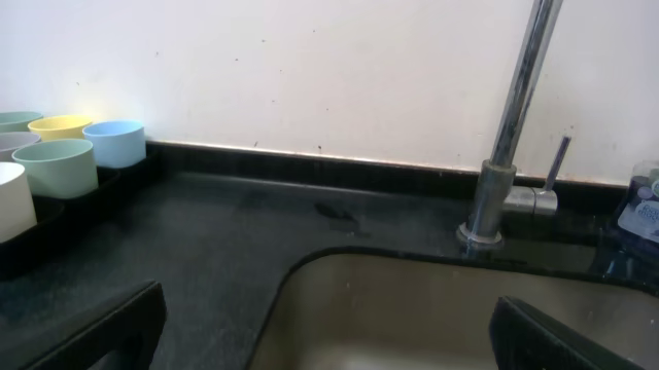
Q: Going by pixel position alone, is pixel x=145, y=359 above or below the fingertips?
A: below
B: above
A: A
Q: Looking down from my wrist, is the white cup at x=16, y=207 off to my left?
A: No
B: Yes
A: B
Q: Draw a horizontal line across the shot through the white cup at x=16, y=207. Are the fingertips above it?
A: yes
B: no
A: B
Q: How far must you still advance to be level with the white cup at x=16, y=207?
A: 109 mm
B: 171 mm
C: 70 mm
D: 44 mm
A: B
